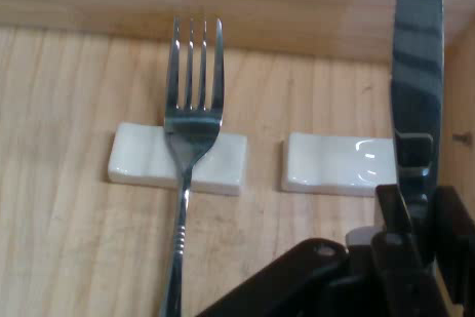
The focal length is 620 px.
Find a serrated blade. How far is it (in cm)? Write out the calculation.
Location: (419, 58)
Endpoints: (392, 61), (443, 61)
Apparent size = 443 - 392 = 51 px
Real size ~ 1.4 cm
Depth = focal length * real size / apparent size = 620 * 1.4 / 51 = 17.0 cm
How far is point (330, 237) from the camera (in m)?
0.359
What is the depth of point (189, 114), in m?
0.353
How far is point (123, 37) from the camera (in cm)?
40.0
